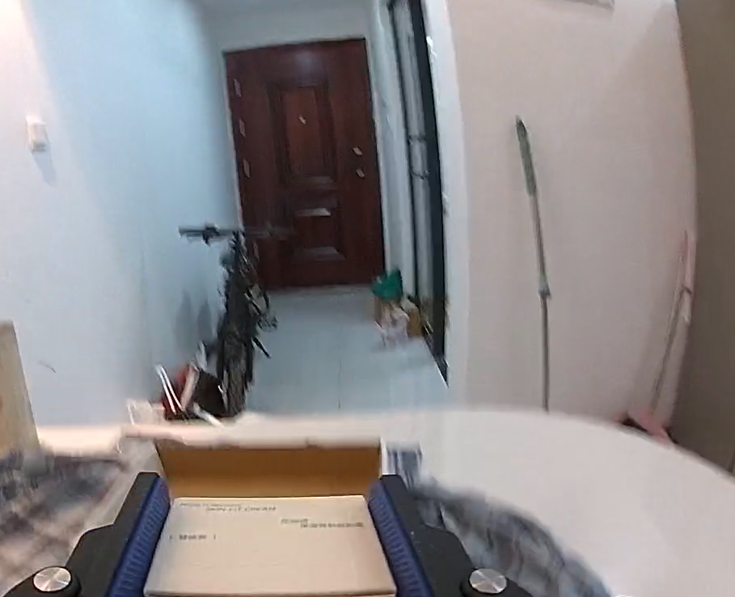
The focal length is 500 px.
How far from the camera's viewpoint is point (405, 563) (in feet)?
0.271

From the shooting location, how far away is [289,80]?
390.8 cm

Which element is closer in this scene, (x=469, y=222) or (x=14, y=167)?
(x=14, y=167)

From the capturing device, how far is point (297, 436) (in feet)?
1.851

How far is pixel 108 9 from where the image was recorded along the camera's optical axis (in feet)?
5.335

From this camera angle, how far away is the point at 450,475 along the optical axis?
18.97 inches

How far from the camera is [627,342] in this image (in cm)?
165.4

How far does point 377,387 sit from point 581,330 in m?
1.144

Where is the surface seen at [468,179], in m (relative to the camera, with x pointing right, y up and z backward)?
(0.325, 0.373, -1.512)

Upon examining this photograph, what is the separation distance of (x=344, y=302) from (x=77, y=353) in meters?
2.693

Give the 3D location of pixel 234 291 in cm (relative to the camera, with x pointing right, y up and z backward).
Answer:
(-68.5, 4.0, -250.2)

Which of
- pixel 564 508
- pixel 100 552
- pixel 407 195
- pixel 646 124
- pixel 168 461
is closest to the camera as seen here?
pixel 100 552

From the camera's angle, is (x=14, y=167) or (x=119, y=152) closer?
(x=14, y=167)

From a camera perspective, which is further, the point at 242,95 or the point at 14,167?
the point at 242,95

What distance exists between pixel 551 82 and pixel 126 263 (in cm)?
171.1

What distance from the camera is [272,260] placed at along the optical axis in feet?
13.948

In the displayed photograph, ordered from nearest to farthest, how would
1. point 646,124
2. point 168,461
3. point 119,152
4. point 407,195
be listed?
point 168,461
point 646,124
point 119,152
point 407,195

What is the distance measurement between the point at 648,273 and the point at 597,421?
57.5 cm

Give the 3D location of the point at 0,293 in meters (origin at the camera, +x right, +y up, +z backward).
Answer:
(-0.897, 0.038, -0.988)

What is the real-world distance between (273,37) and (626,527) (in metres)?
4.278

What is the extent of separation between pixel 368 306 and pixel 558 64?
2637mm

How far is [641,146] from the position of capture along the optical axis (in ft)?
4.955

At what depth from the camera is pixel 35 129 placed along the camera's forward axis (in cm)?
115.3
